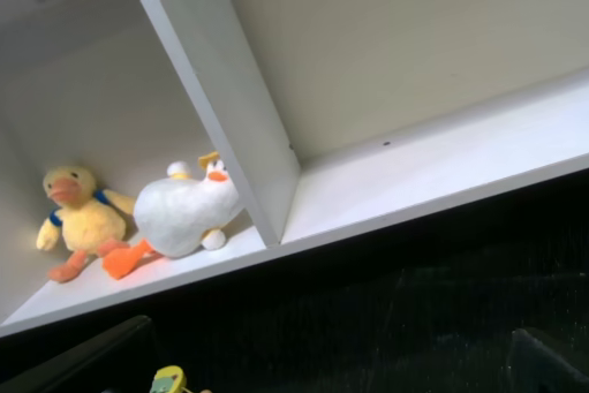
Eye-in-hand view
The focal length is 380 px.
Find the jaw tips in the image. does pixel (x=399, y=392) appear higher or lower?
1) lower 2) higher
1
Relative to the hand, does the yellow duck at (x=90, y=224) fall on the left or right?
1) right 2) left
2
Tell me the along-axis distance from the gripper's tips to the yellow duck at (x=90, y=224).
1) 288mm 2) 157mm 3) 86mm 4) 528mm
1
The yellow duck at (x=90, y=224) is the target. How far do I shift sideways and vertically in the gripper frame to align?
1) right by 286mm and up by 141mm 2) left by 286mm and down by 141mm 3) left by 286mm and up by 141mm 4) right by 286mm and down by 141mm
2
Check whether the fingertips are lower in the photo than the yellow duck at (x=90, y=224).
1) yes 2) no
1
